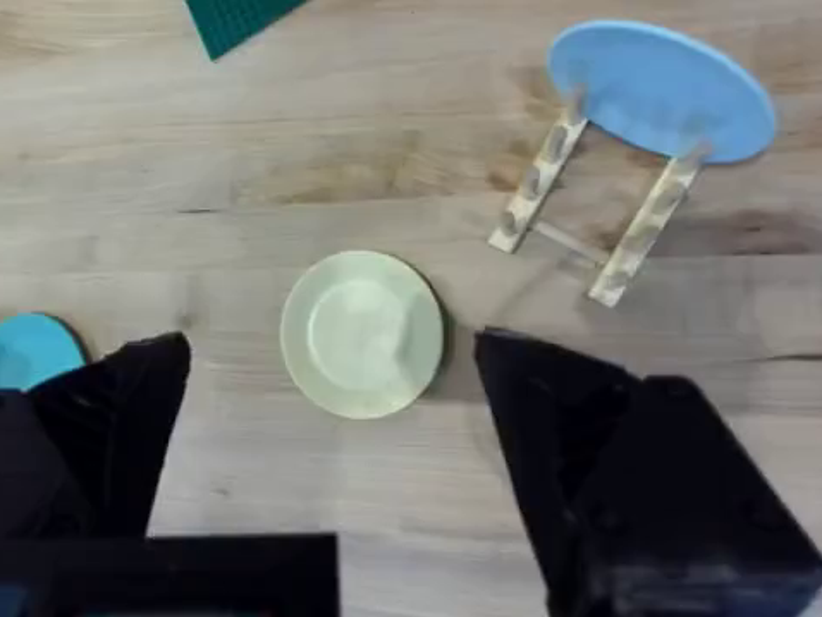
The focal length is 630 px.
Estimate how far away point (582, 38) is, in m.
0.31
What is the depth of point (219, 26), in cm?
47.1
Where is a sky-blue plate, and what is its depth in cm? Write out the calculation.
Pixel: (673, 97)
Edges: (549, 53), (776, 129)
Size in pixels = sqrt((776 - 549)**2 + (129 - 53)**2) = 239 px
Physical size ~ 11.1 cm
Depth = focal length * physical size / size in pixels = 630 * 11.1 / 239 = 29.3 cm
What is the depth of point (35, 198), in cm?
52.8
